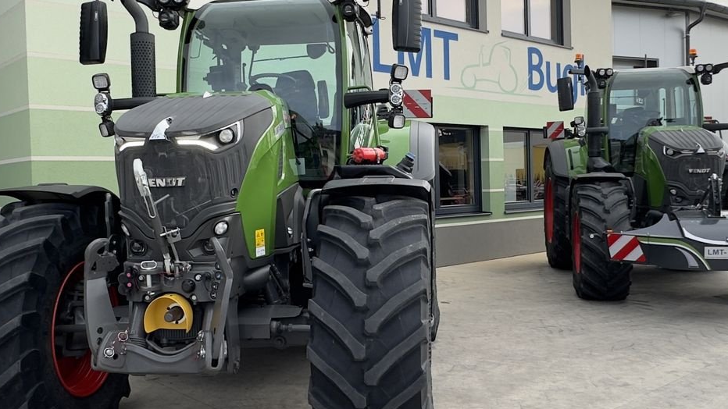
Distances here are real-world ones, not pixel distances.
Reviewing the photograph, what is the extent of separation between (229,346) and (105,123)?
58.2 inches

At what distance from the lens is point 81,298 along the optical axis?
3651mm

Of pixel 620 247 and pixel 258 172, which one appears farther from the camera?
pixel 620 247

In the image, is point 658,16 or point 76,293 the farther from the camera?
point 658,16

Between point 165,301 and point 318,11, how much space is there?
6.97 feet

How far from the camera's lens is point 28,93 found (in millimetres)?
6585

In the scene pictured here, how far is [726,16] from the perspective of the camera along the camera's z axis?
18209 mm

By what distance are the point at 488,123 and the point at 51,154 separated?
6.40m

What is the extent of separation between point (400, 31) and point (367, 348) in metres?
1.81

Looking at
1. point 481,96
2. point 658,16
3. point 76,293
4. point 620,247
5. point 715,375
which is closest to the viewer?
point 76,293

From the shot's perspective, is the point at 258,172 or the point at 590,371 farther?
the point at 590,371

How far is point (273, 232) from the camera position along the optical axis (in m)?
3.60

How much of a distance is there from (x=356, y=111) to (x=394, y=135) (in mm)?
1482

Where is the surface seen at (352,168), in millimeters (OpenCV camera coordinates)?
(-62, -195, 4050)

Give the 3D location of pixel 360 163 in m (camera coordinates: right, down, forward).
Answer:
(-0.02, -0.23, 4.21)

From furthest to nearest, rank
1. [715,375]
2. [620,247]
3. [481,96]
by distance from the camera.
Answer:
[481,96] → [620,247] → [715,375]

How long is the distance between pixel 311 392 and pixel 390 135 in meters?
3.25

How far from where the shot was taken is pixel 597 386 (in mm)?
4549

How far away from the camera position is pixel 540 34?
480 inches

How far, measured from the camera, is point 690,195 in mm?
7277

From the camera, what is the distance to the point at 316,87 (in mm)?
4367

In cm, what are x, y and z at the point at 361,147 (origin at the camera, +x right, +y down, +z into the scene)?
(-2, -35, 457)

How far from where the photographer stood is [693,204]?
23.9ft
